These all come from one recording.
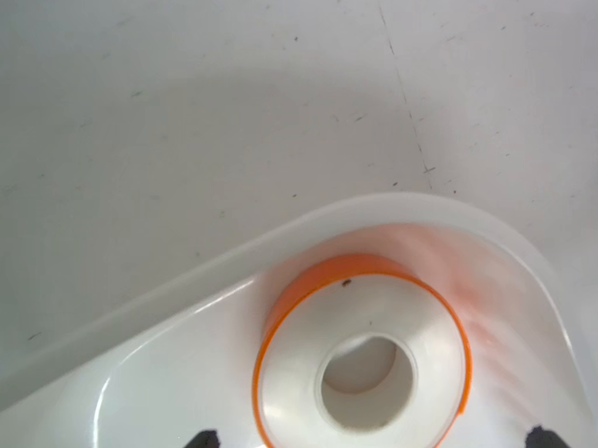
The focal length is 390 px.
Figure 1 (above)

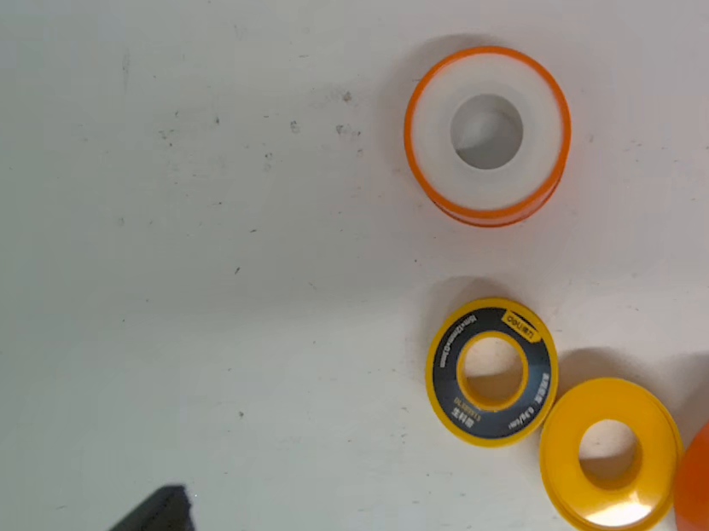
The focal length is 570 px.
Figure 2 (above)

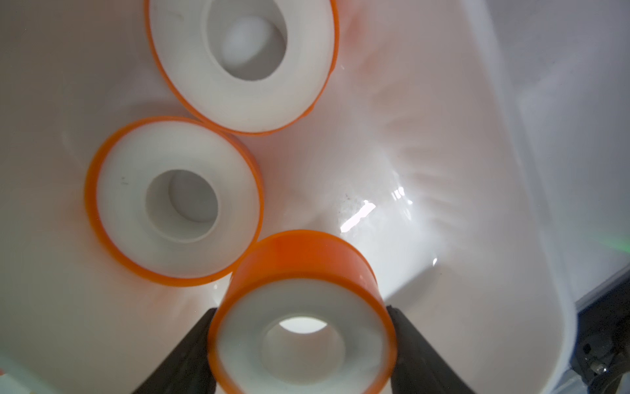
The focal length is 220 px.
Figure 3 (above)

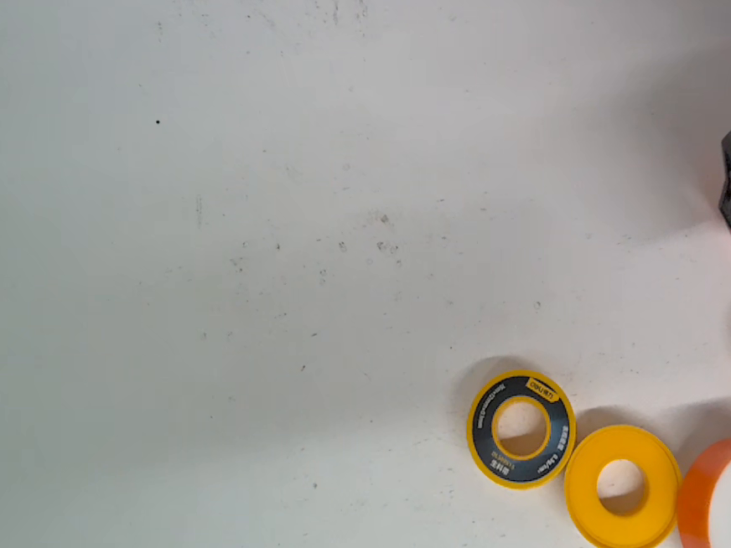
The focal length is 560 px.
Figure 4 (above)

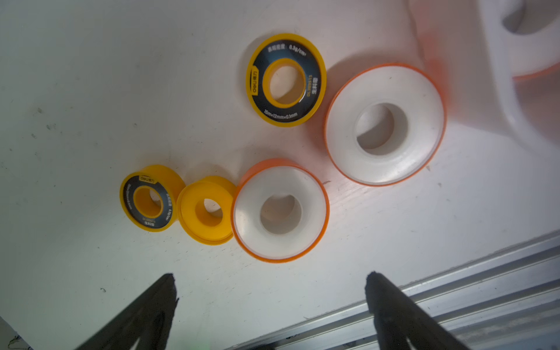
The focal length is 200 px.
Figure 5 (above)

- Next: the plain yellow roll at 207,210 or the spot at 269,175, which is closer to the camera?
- The spot at 269,175, it seems.
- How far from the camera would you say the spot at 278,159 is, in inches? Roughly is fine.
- The camera is 6 in from the spot at 278,159.
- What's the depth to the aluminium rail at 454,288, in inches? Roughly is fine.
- Around 7 in.
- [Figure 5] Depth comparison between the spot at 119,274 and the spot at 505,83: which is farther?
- The spot at 119,274 lies farther out.
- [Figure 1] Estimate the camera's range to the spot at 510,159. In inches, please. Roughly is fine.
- Roughly 6 in from the viewpoint.
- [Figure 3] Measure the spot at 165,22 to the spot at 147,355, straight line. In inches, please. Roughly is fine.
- Around 5 in, point to point.
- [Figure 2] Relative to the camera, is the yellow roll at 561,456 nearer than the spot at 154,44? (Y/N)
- Y
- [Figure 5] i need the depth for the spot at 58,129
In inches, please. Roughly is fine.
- Close to 7 in.
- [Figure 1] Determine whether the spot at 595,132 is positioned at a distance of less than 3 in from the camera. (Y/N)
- N
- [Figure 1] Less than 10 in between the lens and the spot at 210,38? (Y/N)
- Y
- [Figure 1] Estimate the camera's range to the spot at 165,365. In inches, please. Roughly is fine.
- 6 in.
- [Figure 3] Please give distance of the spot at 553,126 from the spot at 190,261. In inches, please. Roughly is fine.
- Roughly 9 in.
